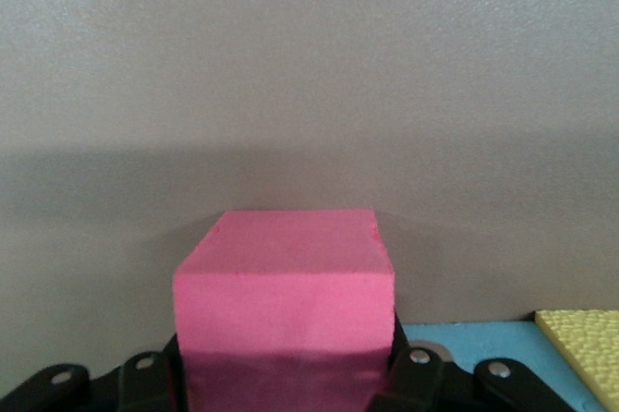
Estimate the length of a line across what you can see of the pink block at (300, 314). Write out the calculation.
Actual size ≈ 5.6 cm
Endpoints: (176, 314), (393, 314)
Size in pixels = 393 - 176 = 217 px
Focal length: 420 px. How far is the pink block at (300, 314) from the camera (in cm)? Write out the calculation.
Depth = focal length * actual size / size in pixels = 420 * 5.6 / 217 = 10.8 cm
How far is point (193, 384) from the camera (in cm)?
11.1
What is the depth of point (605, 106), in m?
0.154
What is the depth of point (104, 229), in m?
0.175
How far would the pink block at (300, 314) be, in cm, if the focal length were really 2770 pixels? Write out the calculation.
Depth = focal length * actual size / size in pixels = 2770 * 5.6 / 217 = 71.5 cm
